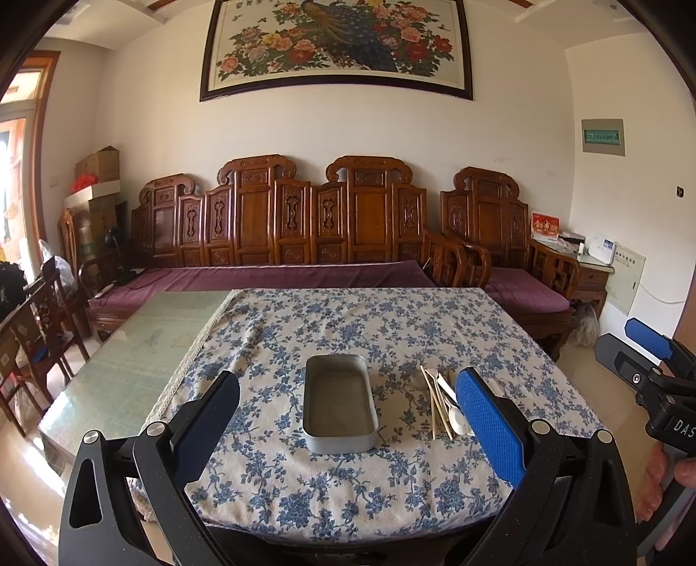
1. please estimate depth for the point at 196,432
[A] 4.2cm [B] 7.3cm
[B] 7.3cm
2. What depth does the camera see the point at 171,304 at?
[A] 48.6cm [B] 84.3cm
[B] 84.3cm
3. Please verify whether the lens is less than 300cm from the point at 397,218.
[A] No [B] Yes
[B] Yes
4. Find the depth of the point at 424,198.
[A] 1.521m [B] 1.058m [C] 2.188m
[A] 1.521m
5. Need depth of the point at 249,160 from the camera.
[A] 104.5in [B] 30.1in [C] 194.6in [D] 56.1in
[D] 56.1in
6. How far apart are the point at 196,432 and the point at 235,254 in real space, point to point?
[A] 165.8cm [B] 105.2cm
[A] 165.8cm
